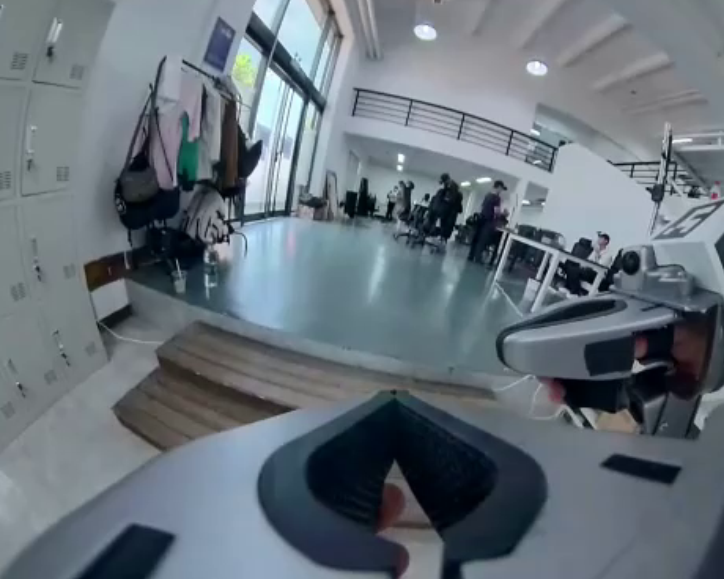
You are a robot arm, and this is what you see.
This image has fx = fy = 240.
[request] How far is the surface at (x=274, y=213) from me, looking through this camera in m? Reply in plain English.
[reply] Relative to the camera, the surface at (x=274, y=213) sits at a depth of 4.36 meters.
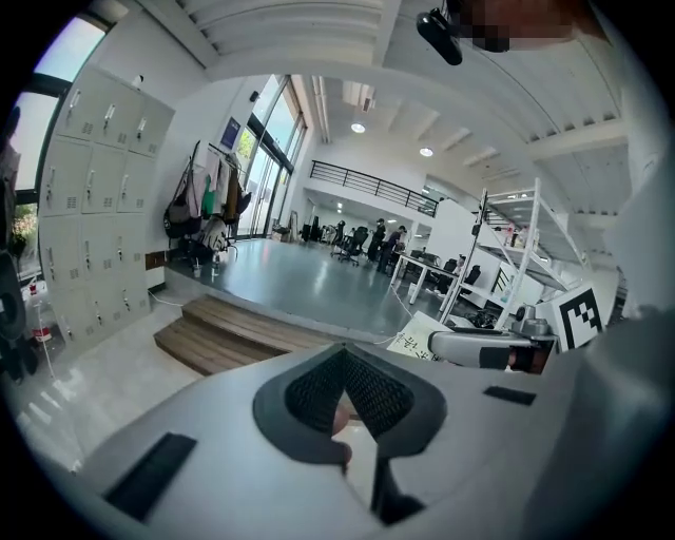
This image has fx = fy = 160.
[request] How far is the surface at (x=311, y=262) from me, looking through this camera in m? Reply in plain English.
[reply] Relative to the camera, the surface at (x=311, y=262) sits at a depth of 3.61 meters.
